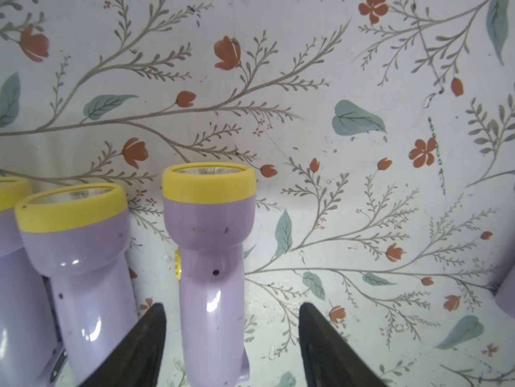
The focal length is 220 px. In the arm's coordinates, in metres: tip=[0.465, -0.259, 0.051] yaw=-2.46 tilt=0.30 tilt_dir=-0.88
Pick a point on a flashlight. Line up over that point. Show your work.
Flashlight: at (208, 191)
Going straight down, the gripper lands at: (236, 297)
Offset right in the image ≈ -0.010 m
Offset up in the image ≈ 0.051 m
Image right, in the arm's axes = (cos(yaw), sin(yaw)) = (cos(-2.46), sin(-2.46)) = (-0.777, -0.630)
Image up, in the arm's axes = (-sin(yaw), cos(yaw)) = (0.630, -0.777)
Move = offset right × image right + offset up × image up = -0.010 × (-0.777, -0.630) + 0.051 × (0.630, -0.777) = (0.040, -0.033) m
Goal = tip + move = (0.465, -0.259) + (0.040, -0.033) = (0.505, -0.292) m
Length of the move = √(0.040² + (-0.033)²) = 0.052 m
Already lined up (within 0.02 m)? 0.052 ≥ 0.02, so no
